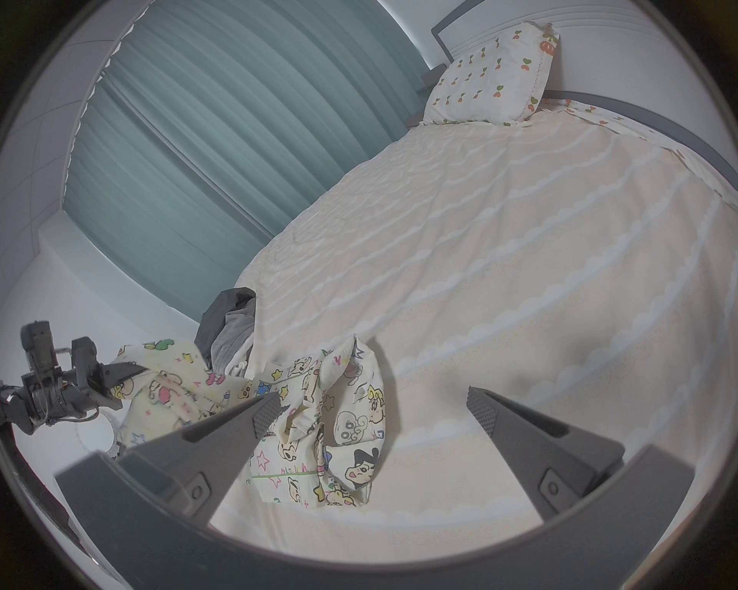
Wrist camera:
So how far away from us is the spot at x=208, y=351 in this picture in centimeters? 59.8 cm.
So how far away from us is the spot at x=529, y=374 in this picture in centimeters? 13.4 cm.
So how far away from us is the spot at x=344, y=149 in this picture in centimeters? 118.4 cm.
So how far away from us is the spot at x=427, y=464 in this picture in centimeters? 13.7 cm.
So how far away from us is the spot at x=304, y=433 in this picture in centimeters? 17.9 cm.
So how far away from us is the spot at x=470, y=256 in this picture in centimeters? 23.5 cm.
From the camera, how far is the spot at x=450, y=138 in centimeters? 50.4 cm.
Estimate the distance that separates the spot at x=208, y=351 and the spot at x=304, y=433. Use centimeters. 67.3 cm.
